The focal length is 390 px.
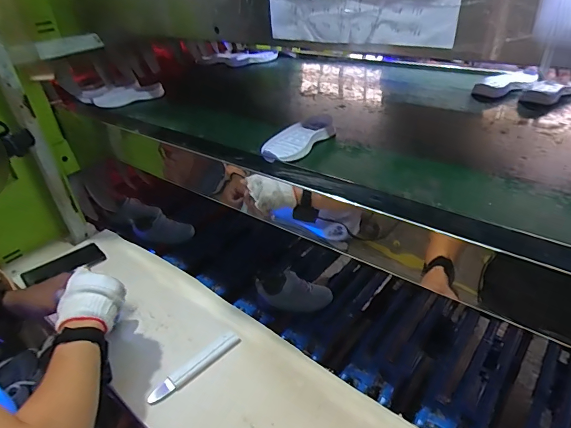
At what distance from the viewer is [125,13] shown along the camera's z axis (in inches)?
34.92

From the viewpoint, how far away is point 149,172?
1.167 m

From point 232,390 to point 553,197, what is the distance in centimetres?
52.7

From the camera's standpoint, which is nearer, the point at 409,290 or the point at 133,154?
the point at 409,290

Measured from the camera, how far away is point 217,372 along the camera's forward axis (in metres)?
0.640

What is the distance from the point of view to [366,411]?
568 millimetres

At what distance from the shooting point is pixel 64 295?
594 mm

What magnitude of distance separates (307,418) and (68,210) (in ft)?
2.504

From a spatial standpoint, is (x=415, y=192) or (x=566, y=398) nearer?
(x=415, y=192)

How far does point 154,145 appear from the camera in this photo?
1074mm

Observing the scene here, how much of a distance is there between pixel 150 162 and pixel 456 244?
838 mm

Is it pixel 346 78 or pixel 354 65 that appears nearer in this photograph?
pixel 346 78

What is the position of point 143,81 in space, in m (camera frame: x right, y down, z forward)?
(-0.371, -0.346, 1.010)

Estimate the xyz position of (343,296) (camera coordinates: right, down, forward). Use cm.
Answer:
(13.1, 18.7, 87.2)

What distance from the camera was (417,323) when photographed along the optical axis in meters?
0.806

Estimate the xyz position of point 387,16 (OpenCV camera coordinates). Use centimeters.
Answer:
(12.0, -23.2, 45.2)

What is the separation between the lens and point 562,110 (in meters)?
0.705

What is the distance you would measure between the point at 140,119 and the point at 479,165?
64.3cm

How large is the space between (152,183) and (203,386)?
2.504ft

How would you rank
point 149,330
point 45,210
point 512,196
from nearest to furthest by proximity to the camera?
point 512,196 → point 149,330 → point 45,210

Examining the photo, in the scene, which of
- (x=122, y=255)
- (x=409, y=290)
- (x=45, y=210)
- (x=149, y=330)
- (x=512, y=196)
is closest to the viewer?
(x=512, y=196)

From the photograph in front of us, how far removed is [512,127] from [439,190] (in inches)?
9.94

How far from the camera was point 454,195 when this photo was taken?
1.624ft
